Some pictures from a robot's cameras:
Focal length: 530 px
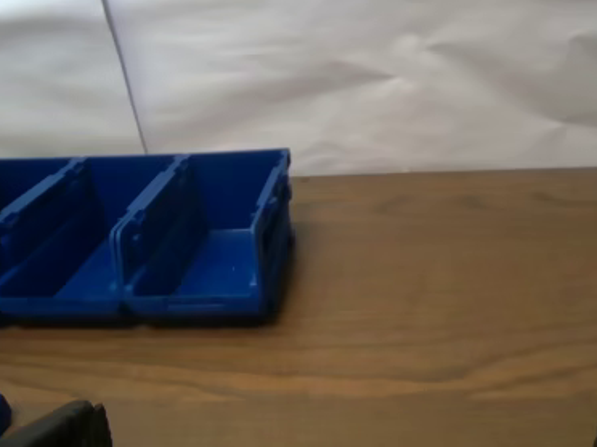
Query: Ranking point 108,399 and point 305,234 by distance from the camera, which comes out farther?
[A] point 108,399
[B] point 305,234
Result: B
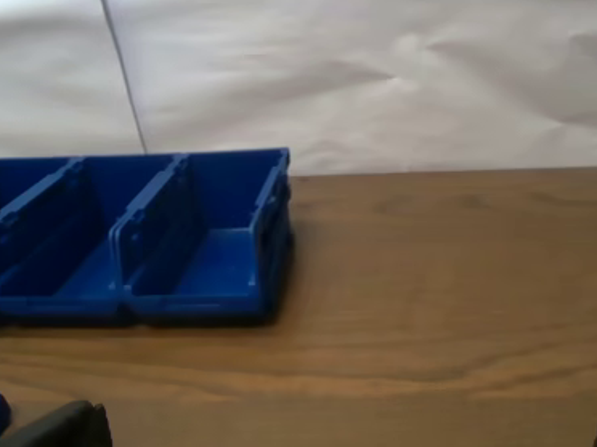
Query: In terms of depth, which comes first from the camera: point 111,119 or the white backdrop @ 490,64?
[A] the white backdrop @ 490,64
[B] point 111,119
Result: A
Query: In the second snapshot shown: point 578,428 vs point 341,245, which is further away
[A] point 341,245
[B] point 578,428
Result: A
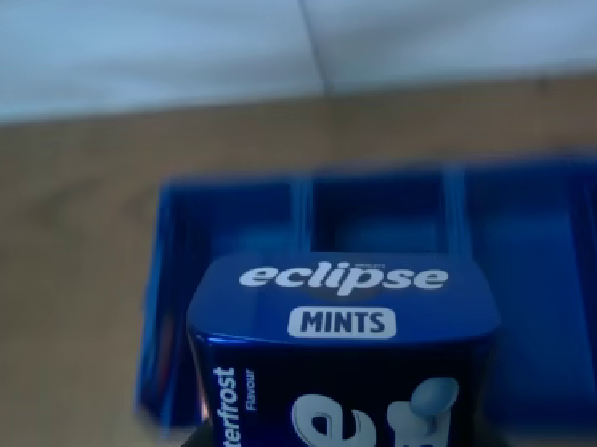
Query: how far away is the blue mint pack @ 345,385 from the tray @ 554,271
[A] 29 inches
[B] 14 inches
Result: B
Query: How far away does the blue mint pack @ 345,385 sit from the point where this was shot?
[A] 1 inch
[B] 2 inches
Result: B
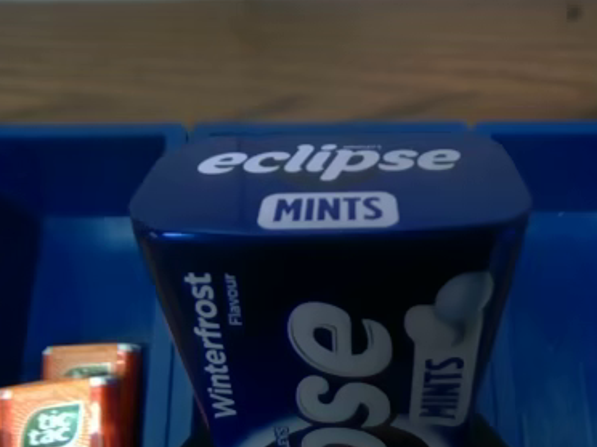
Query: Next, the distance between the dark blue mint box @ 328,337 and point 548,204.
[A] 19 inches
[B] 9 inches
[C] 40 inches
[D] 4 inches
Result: B
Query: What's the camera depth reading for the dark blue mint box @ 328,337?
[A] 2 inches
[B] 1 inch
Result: A
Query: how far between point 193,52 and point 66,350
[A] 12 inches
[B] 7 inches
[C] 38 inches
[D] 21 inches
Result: B
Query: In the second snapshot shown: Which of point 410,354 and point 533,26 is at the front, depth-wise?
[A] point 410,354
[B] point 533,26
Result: A
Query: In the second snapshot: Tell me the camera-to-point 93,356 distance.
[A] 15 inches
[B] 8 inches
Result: A
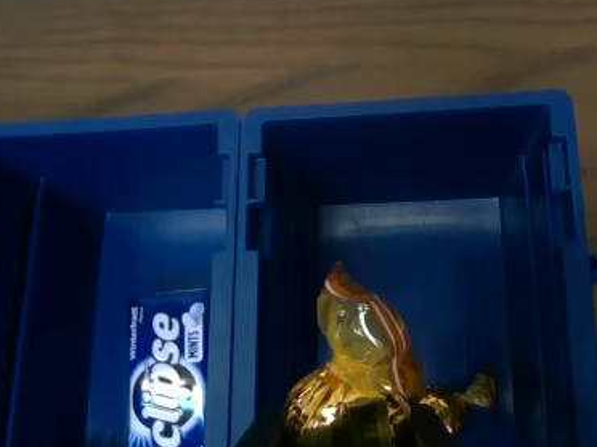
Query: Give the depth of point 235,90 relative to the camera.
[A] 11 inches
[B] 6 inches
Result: A
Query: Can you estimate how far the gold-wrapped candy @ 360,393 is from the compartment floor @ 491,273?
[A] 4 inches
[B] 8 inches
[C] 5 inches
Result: C
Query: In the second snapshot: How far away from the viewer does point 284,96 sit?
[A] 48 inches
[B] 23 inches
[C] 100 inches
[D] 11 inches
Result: B
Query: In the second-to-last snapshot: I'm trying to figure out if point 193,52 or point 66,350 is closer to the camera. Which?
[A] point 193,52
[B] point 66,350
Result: B
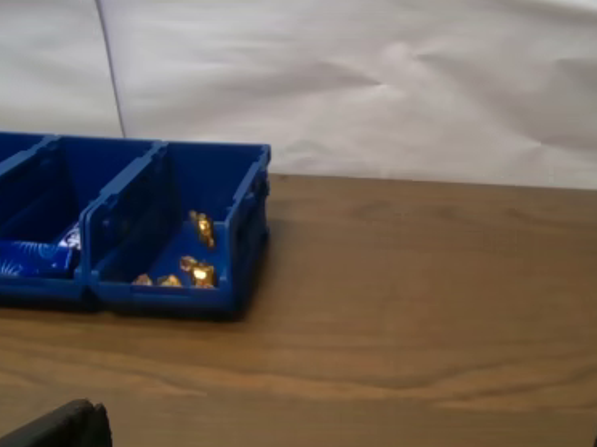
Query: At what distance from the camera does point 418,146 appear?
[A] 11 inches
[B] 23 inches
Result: B
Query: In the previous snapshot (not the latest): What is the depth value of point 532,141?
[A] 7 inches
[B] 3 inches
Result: A
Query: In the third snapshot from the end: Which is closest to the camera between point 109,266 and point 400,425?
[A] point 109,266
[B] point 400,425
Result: B
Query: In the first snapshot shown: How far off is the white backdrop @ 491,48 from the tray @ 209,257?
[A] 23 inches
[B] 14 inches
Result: B
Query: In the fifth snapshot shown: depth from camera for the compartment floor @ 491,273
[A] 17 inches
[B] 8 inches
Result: B
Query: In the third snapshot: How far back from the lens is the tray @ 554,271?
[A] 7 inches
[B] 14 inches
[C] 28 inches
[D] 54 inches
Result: B
